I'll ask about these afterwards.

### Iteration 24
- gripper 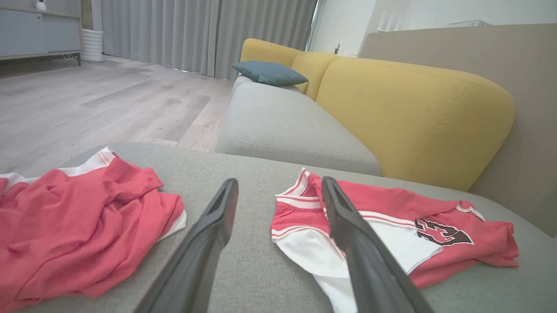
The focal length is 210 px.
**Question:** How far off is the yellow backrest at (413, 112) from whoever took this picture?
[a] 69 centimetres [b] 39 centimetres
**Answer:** [a]

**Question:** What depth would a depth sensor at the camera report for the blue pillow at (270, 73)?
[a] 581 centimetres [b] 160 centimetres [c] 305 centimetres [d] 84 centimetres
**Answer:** [b]

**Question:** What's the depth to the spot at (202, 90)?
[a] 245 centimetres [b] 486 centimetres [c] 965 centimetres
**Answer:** [a]


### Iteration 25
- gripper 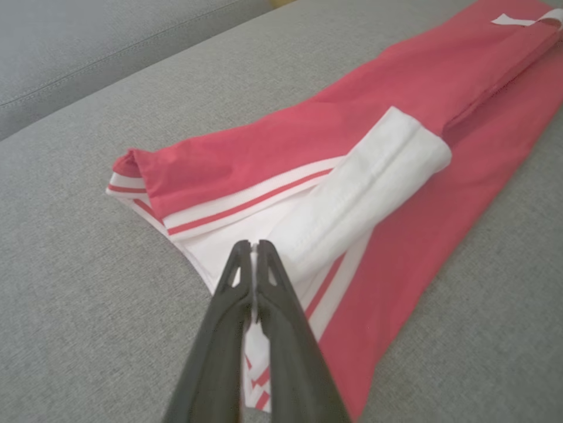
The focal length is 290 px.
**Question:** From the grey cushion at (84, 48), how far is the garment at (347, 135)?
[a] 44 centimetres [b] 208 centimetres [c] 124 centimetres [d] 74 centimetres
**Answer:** [a]

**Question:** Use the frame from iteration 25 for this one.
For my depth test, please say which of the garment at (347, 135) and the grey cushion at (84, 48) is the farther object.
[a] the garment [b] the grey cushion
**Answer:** [b]

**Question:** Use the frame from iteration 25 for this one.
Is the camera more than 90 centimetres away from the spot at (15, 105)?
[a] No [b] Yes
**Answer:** [a]

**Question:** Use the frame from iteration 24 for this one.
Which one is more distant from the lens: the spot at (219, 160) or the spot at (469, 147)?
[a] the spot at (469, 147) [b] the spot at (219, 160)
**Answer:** [a]

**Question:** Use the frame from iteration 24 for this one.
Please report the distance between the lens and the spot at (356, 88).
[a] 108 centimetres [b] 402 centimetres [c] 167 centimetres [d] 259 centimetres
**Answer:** [a]

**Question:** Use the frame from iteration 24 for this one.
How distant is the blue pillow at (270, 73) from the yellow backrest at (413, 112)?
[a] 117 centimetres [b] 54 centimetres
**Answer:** [a]

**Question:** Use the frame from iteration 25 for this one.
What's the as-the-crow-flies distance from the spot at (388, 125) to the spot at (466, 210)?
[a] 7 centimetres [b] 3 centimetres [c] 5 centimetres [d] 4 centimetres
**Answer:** [a]

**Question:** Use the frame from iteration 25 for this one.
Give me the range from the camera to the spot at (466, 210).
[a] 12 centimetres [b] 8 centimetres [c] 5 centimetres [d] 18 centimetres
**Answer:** [d]

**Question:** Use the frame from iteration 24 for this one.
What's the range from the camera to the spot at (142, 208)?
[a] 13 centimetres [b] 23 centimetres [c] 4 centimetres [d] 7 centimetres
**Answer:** [b]

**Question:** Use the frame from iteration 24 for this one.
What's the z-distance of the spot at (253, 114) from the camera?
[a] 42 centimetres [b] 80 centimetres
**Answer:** [b]

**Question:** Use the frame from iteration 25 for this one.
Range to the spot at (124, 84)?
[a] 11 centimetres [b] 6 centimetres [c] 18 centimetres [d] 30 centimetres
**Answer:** [d]

